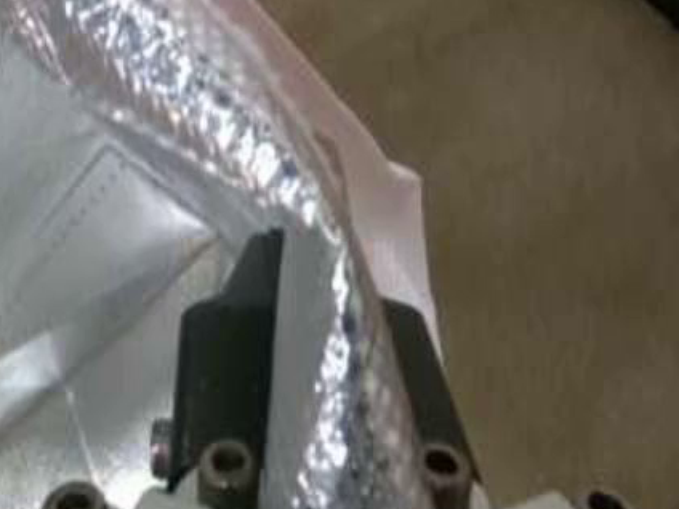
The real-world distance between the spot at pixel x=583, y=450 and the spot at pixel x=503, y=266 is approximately 0.20 m.
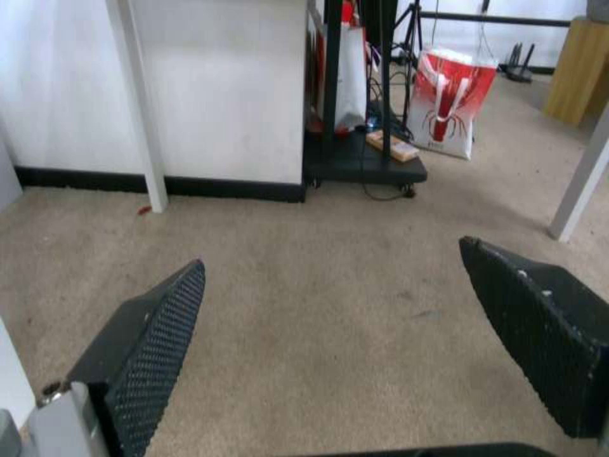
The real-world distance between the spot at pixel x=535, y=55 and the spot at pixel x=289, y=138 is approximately 2.75 m.
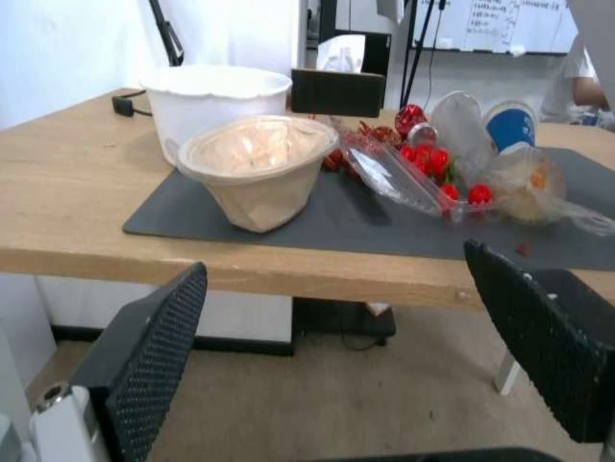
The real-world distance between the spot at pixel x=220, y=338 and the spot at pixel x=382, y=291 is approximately 0.97 m.
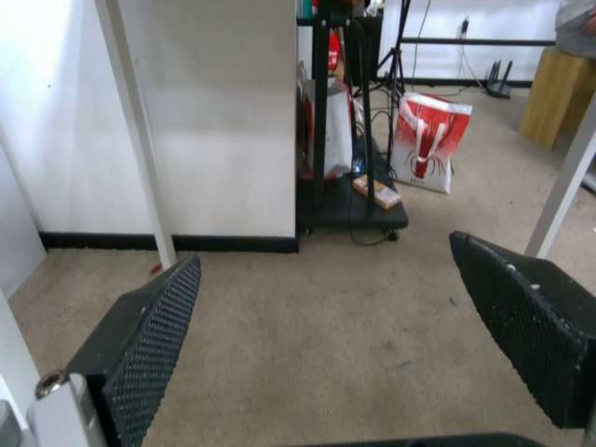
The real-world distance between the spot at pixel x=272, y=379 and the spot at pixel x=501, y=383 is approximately 0.55 m.
